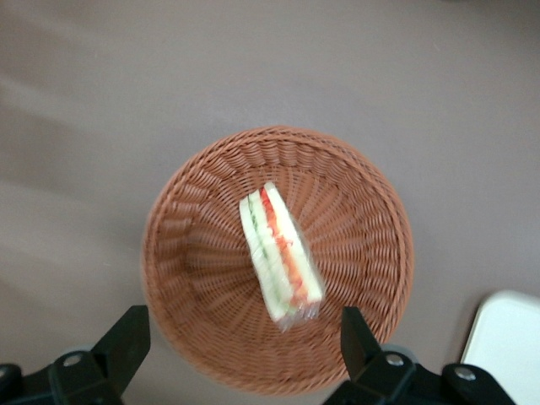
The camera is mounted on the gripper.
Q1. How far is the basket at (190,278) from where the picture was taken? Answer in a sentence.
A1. Looking through the camera, the basket at (190,278) is about 0.394 metres away.

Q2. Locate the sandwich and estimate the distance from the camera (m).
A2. (276,252), 0.311 metres

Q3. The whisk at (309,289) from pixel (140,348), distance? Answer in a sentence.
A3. I'd need a view that shows the whisk, and this one doesn't.

